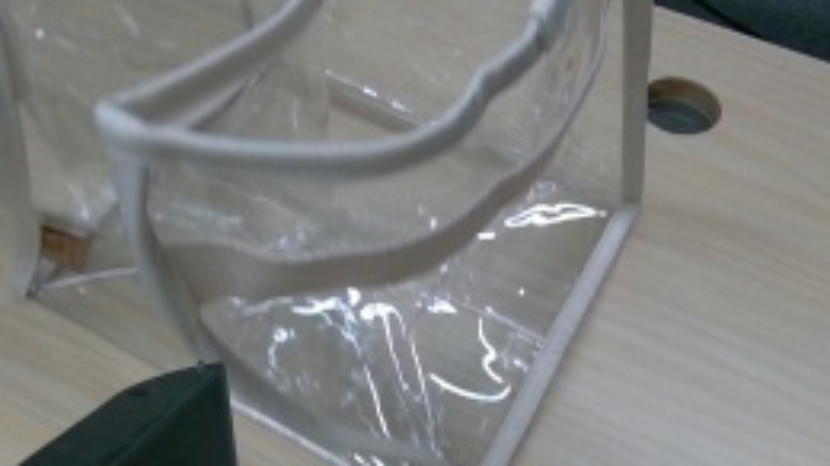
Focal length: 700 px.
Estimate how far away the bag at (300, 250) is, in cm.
35.2
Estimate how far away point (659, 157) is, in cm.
39.2
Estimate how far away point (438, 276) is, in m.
0.345
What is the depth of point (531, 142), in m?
0.389
